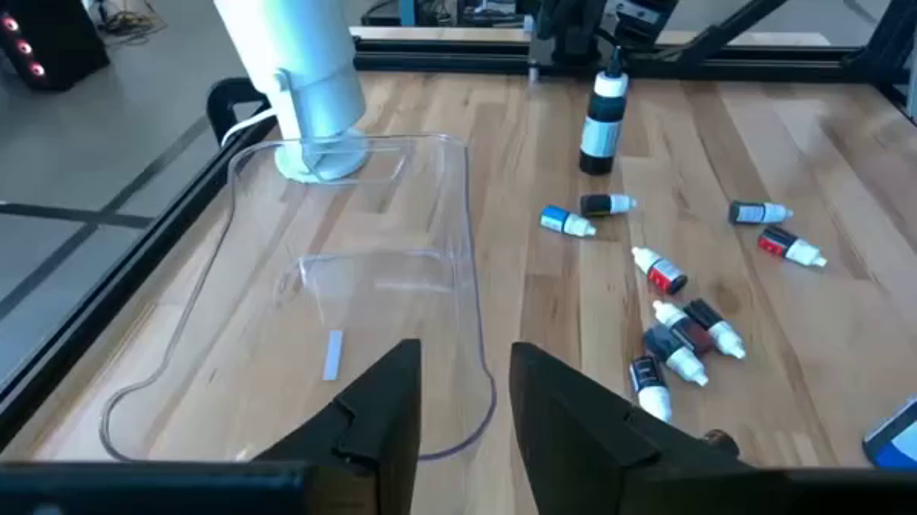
Which side edge of the frame is the red-capped food coloring bottle at (660, 268) farthest from: left or right? Answer in JSON.
Answer:
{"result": "left"}
If we cropped this photo down to only its right half, would the small bottle at (779, 242) still be in it? Answer in JSON.
Answer:
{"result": "yes"}
Which side of the red-capped food coloring bottle at (660, 268) do I put my fingers on to slide it farther from the gripper, left or right, in the camera view? Answer in JSON.
Answer:
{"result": "left"}
